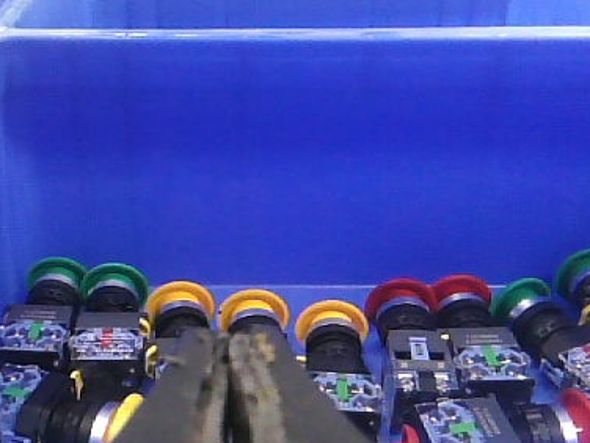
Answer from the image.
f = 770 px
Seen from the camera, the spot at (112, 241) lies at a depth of 452 mm.
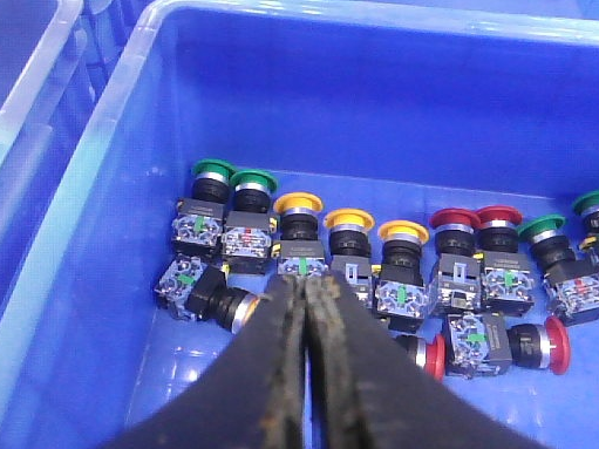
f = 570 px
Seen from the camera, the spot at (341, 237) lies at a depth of 419 mm.
